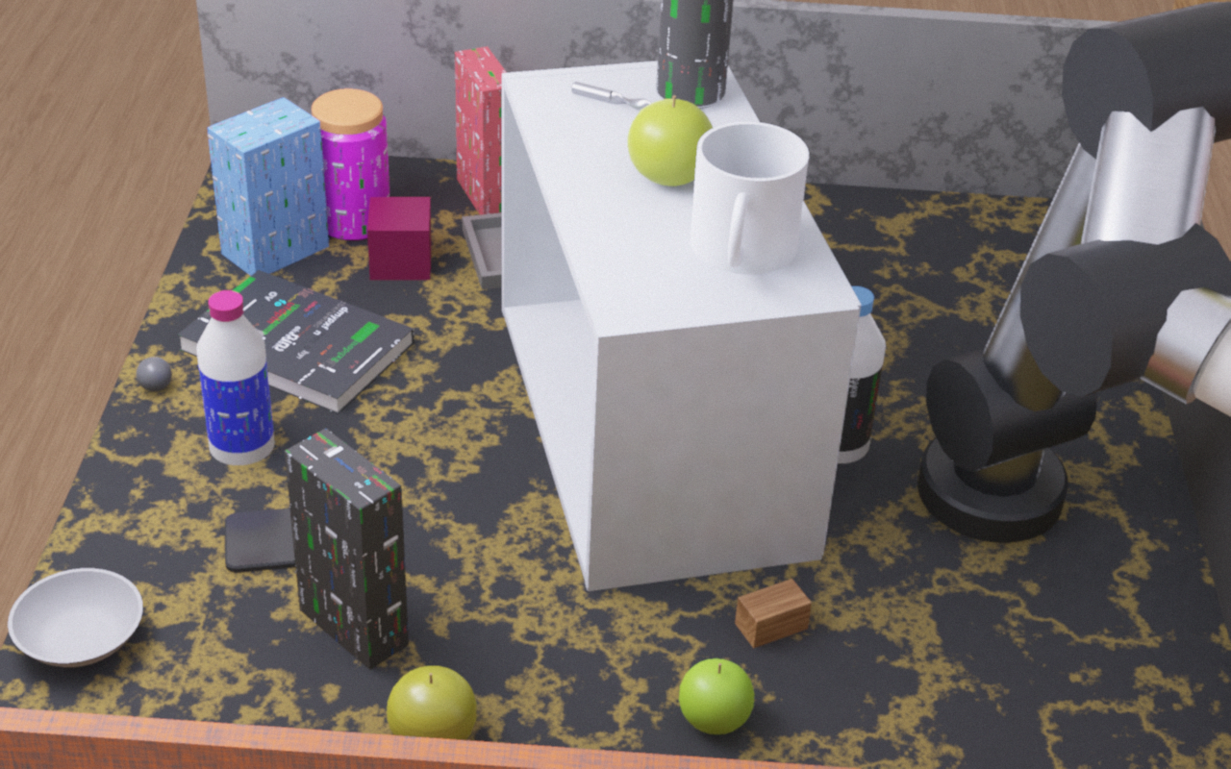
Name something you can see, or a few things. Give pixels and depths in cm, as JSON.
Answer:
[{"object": "jar", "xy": [352, 159], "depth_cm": 196.6}]

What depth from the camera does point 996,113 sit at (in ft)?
6.93

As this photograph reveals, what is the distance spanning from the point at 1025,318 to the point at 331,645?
642 millimetres

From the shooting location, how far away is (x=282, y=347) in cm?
185.4

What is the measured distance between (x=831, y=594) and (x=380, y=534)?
1.375 feet

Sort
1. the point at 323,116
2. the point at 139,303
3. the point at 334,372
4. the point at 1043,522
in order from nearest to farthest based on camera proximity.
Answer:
the point at 1043,522 < the point at 334,372 < the point at 323,116 < the point at 139,303

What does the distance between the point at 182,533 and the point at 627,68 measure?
0.61 meters

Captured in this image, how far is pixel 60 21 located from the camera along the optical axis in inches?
157.63

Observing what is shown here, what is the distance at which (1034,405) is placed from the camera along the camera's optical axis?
1.62 meters

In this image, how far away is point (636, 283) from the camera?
151.5cm

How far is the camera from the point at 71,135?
11.965 feet

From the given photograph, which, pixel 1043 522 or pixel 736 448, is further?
pixel 1043 522

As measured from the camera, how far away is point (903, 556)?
168.2 centimetres

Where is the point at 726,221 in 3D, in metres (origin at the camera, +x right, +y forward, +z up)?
(0.090, 1.504, 0.132)

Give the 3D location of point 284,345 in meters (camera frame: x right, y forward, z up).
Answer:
(-0.331, 1.856, 0.039)

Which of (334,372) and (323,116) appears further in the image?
(323,116)

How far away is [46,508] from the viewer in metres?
2.81

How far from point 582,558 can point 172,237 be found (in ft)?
6.40
